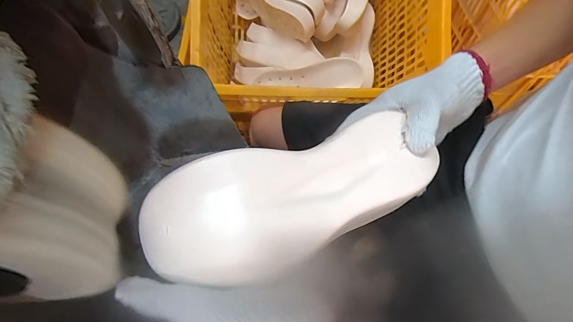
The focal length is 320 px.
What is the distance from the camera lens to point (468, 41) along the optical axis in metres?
0.73

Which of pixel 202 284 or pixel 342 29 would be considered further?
pixel 342 29

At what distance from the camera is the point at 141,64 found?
0.45 metres

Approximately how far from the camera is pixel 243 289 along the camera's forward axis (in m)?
0.23

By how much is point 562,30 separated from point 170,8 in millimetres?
1460

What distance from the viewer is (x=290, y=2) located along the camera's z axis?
0.77m

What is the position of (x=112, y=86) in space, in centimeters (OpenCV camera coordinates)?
(-26.5, -11.5, 48.8)

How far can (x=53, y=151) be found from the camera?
0.18m

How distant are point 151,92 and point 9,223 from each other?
376 mm

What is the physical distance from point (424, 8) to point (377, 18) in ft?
0.96

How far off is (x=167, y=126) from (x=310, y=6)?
1.485 ft

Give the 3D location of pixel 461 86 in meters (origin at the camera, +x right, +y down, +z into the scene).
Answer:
(0.177, -0.076, 0.322)

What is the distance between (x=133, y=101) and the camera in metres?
0.52

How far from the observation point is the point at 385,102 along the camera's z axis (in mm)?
345

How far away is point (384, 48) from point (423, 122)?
652 millimetres

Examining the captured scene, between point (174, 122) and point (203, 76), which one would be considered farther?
point (174, 122)

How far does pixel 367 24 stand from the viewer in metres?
0.89

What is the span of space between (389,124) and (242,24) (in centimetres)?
77.8

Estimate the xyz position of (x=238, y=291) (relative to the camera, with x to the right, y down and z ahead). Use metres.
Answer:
(-0.035, 0.094, 0.229)

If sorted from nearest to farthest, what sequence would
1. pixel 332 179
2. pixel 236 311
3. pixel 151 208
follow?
pixel 236 311, pixel 151 208, pixel 332 179

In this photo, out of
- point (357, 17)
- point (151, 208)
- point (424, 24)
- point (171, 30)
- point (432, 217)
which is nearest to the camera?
point (151, 208)

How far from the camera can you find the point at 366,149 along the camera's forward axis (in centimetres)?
29.5

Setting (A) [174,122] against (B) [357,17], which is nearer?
(A) [174,122]
